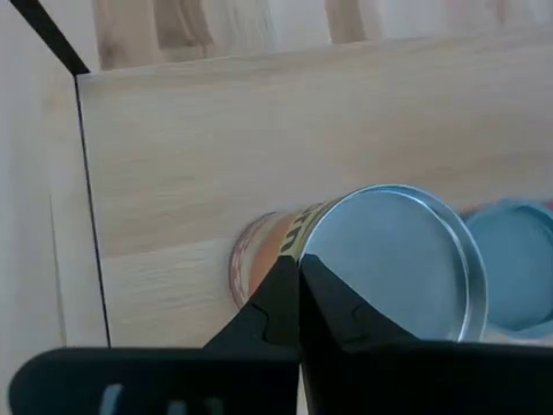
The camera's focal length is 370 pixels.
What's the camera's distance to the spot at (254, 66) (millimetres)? About 231 mm.
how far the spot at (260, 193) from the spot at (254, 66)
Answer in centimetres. About 8.0 cm.
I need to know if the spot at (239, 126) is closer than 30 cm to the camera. Yes.
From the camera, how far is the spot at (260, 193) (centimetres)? About 22.1 cm.
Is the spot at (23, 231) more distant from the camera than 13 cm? Yes.
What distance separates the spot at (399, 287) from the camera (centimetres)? About 12.4 cm.
